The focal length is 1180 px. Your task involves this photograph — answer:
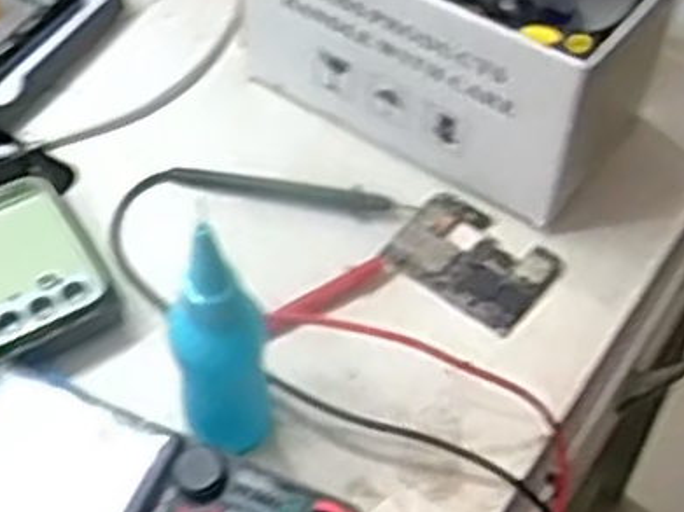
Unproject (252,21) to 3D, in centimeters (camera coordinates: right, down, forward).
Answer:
(-4.4, -11.4, 56.4)

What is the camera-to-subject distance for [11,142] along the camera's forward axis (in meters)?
0.561

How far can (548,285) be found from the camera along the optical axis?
517 mm

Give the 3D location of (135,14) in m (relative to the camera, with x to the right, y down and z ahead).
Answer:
(-0.111, -0.129, 0.619)

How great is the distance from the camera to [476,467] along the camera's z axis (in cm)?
46.1

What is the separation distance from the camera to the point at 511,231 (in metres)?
0.531

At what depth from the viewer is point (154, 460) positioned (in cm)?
41.7

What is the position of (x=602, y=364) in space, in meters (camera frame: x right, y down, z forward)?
(0.110, 0.045, 0.507)

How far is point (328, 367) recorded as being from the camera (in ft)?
1.613

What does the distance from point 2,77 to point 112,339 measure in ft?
0.525

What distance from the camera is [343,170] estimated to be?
22.28 inches

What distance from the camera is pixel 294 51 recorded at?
0.556m

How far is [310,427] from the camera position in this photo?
1.557ft
